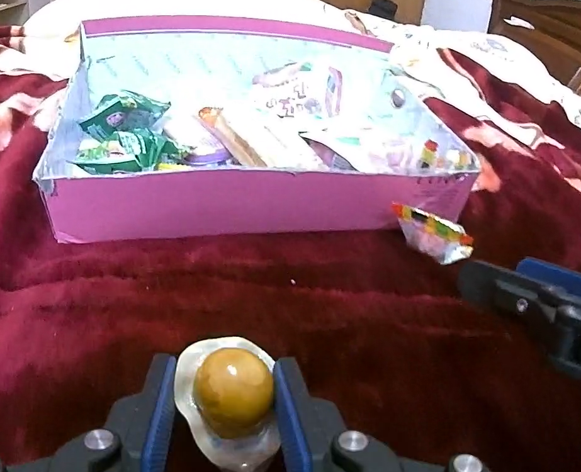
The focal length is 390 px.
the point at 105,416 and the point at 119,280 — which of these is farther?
the point at 119,280

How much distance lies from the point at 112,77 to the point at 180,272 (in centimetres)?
20.9

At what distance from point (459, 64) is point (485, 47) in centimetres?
74.7

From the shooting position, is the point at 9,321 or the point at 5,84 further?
the point at 5,84

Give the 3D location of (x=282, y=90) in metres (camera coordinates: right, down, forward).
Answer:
(-0.003, -0.110, 0.279)

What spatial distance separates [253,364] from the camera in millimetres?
108

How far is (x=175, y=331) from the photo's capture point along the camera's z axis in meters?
0.141

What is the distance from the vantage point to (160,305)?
0.489 ft

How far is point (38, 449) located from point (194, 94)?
296 millimetres

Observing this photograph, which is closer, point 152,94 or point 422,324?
point 422,324

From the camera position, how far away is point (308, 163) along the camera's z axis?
0.237 metres

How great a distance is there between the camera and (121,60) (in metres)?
0.268

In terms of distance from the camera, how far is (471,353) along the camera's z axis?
175 mm

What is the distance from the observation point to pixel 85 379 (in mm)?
118

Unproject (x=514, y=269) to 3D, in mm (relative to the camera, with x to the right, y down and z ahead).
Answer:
(164, 20, 245)

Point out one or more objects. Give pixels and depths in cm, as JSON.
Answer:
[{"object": "egg", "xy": [233, 399], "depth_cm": 10.0}, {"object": "box", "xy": [250, 209], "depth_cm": 20.3}]

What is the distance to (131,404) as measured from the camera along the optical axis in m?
0.084

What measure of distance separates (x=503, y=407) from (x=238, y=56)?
311mm
